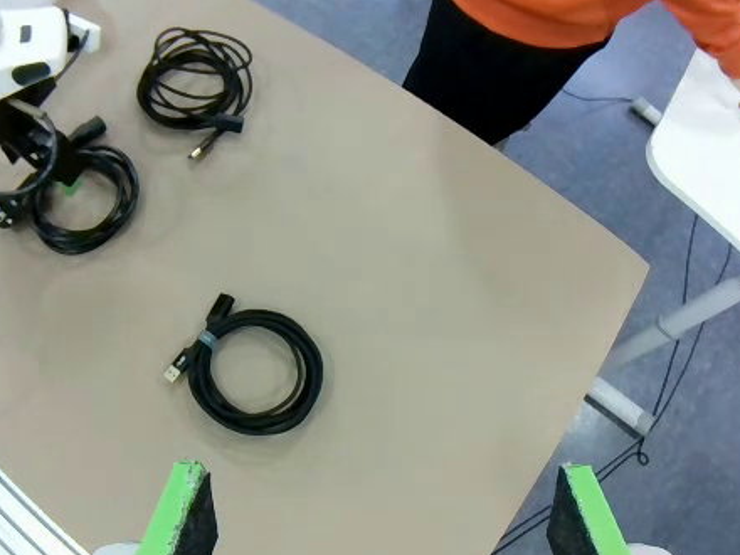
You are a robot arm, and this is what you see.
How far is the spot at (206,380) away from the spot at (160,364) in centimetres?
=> It comes to 5.3 cm.
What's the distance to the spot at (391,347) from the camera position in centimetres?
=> Its depth is about 58.6 cm.
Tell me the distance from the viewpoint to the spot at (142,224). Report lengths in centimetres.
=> The camera is 59.8 cm from the spot at (142,224).
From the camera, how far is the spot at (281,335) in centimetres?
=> Estimated at 56.0 cm.
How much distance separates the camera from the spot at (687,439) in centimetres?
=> I'd say 152.4 cm.
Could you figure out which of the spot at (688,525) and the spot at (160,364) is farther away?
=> The spot at (688,525) is further.
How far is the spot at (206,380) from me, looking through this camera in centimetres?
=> Estimated at 53.5 cm.
